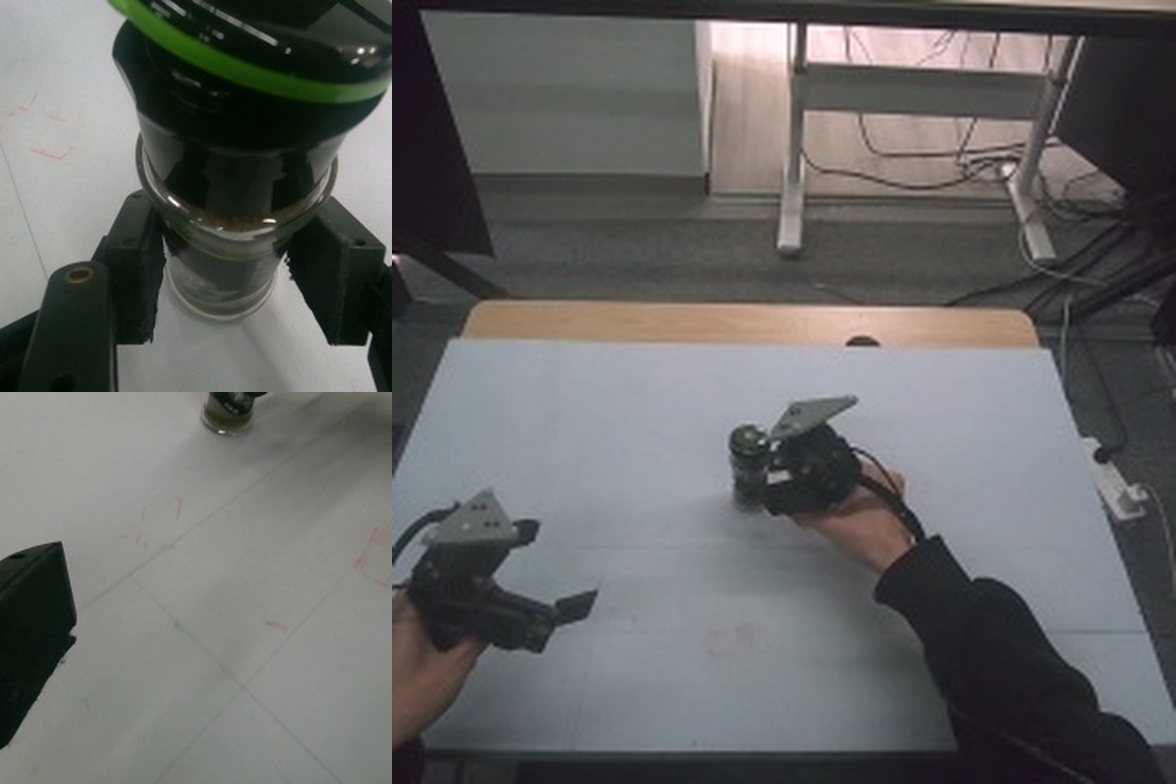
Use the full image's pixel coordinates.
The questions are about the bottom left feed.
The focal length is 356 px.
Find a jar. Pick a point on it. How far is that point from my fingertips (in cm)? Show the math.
Where the fingertips would meet: at (244, 572), depth ≈ 10.8 cm
Jar: at (226, 410), depth ≈ 26.2 cm
Ahead = object depth - fingertip depth = 26.2 - 10.8 = 15.4 cm
Right of the fingertips ≈ -0.7 cm
Down from the fingertips ≈ -12.7 cm
Distance = sqrt(ahead^2 + right^2 + down^2) = sqrt(15.4^2 + (-0.7)^2 + (-12.7)^2) = 20.0 cm
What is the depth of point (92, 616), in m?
0.194
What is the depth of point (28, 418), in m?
0.258
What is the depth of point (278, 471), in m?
0.268
